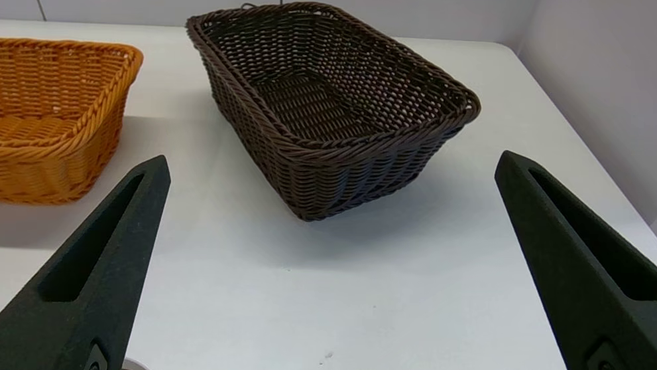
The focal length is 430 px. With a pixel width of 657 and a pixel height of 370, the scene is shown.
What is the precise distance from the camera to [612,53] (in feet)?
1.98

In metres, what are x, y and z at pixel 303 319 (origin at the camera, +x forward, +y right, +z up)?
(0.345, -0.020, -0.108)

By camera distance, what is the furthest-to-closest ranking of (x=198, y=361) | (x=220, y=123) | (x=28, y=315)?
1. (x=220, y=123)
2. (x=198, y=361)
3. (x=28, y=315)

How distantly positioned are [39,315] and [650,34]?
26.45 inches

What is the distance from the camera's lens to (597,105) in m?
0.62

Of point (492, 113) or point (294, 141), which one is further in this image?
point (492, 113)

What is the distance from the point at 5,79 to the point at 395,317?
0.52 meters

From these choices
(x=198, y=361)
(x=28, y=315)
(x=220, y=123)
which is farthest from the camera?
(x=220, y=123)

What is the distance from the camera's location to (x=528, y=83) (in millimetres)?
733

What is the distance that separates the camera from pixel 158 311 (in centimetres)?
32.6

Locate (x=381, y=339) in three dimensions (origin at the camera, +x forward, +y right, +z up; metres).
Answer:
(0.344, 0.041, -0.122)

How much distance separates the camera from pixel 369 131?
1.736 ft

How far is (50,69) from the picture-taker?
45.5 cm

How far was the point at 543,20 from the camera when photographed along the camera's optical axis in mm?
744

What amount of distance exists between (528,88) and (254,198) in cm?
50.9

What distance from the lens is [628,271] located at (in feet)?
0.33

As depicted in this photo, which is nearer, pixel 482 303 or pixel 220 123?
pixel 482 303

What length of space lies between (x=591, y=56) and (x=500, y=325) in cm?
45.2

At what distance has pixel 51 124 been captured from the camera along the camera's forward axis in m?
0.47

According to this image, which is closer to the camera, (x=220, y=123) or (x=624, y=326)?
(x=624, y=326)

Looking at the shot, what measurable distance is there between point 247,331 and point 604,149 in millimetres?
526

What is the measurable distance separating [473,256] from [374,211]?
0.10 meters

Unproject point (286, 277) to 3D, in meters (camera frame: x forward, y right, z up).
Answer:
(0.372, -0.038, -0.080)
